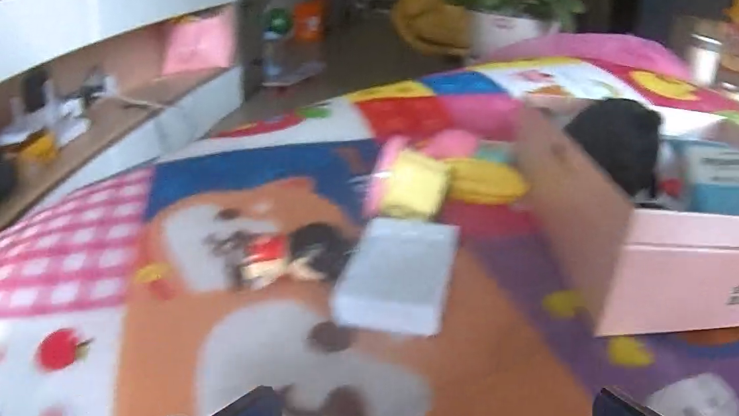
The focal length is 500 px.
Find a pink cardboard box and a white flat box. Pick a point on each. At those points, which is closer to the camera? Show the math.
Pink cardboard box: at (730, 278), depth ≈ 21.6 cm
White flat box: at (397, 274), depth ≈ 24.0 cm
Depths: 21.6 < 24.0
Closer to the camera: pink cardboard box
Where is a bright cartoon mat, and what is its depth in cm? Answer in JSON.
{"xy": [69, 258], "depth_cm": 25.5}
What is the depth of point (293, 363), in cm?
21.0
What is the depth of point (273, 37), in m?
2.565
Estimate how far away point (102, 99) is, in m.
1.480
